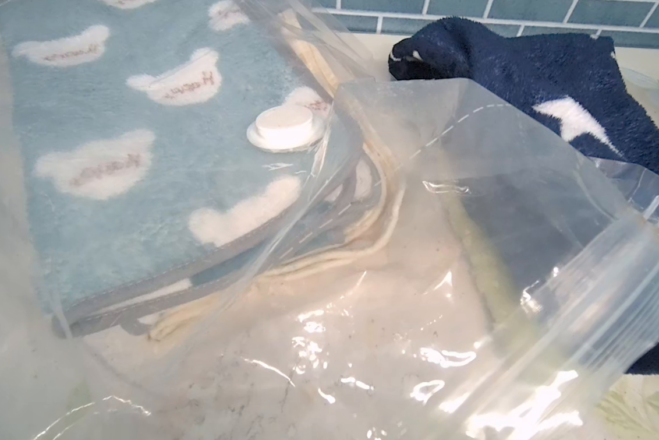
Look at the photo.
What does the round white valve cap seen at (287, 127) measure lengthwise, in centimeters?
Answer:
5.6cm.
Okay, the navy blanket seen at (555, 74) versus the round white valve cap seen at (287, 127): which one's closer to the camera?
Answer:
The round white valve cap.
